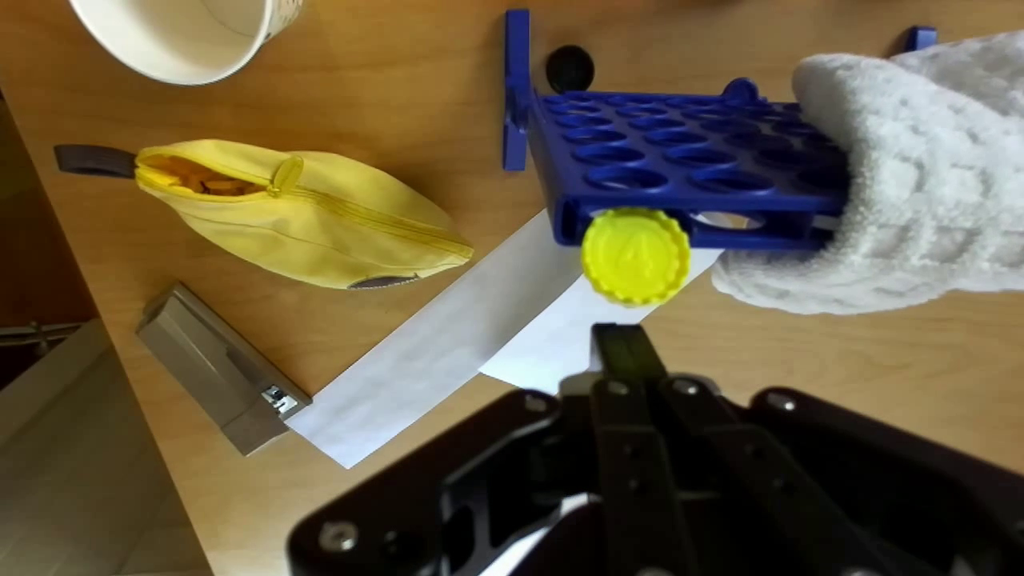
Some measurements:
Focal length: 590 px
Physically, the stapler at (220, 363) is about 13 centimetres in length.
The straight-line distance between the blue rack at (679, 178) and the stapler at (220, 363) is 38 centimetres.
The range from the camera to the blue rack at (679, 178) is 19 centimetres.
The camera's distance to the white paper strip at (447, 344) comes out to 47 centimetres.
